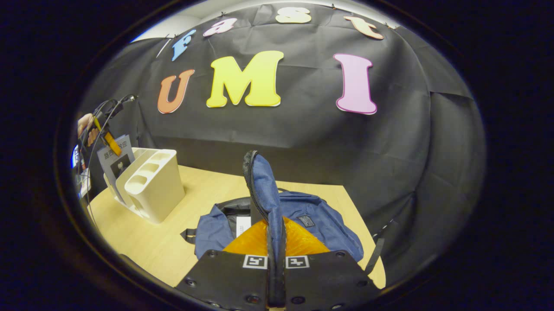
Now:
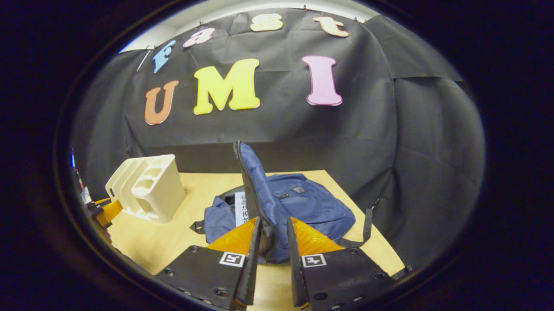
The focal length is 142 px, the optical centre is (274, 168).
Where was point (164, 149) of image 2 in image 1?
[172, 141]
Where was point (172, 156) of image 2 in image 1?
[174, 152]
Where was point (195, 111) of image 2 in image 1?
[208, 104]
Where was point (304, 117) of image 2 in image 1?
[330, 123]
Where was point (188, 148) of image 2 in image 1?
[196, 142]
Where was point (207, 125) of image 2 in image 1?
[219, 121]
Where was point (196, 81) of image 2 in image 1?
[212, 71]
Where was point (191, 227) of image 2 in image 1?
[182, 234]
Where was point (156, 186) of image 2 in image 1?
[150, 184]
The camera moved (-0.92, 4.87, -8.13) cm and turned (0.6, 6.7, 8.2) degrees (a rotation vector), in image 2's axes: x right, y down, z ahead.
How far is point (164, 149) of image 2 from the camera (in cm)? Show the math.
Match in image 1: (172, 141)
Lens distortion: too large to triangulate
Depth ≈ 66.2 cm
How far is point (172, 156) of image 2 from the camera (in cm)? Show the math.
Match in image 1: (174, 152)
Lens distortion: too large to triangulate
Depth ≈ 41.7 cm
